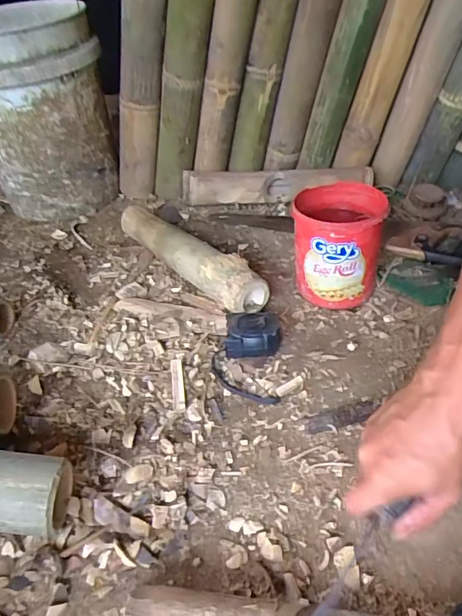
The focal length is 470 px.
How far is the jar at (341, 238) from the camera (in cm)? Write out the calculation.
Endpoints: (340, 182), (340, 309)
True span ≈ 20.7 cm
Apparent span = 309 - 182 = 127 px
Depth = focal length * true span / apparent span = 470 * 20.7 / 127 = 76.6 cm
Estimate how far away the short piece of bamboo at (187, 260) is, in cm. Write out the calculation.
Endpoints: (126, 207), (265, 305)
True span ≈ 30.0 cm
Apparent span = sqrt((265 - 126)^2 + (305 - 207)^2) = 170 px
Depth = focal length * true span / apparent span = 470 * 30.0 / 170 = 82.9 cm
